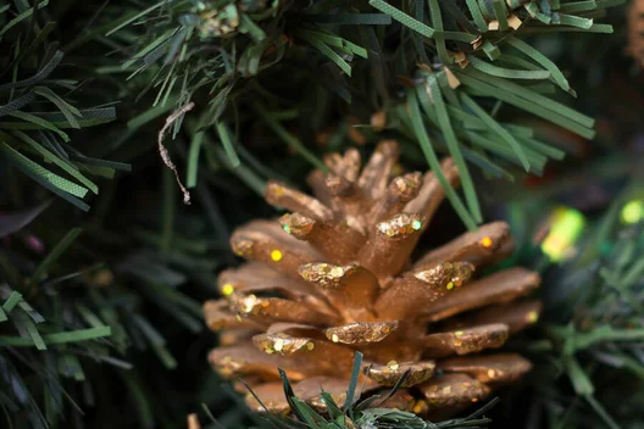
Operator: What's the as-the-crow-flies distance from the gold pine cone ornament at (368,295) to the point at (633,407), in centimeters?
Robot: ~6.7 centimeters
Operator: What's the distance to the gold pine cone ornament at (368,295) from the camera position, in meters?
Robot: Estimated at 0.207 meters.
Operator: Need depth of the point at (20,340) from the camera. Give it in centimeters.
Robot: Looks like 20.8 centimeters.
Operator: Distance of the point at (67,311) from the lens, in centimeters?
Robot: 22.2 centimeters, roughly.
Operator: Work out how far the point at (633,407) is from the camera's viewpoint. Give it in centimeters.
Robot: Somewhere near 24.2 centimeters.
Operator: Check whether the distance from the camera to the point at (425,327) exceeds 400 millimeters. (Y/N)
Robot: N
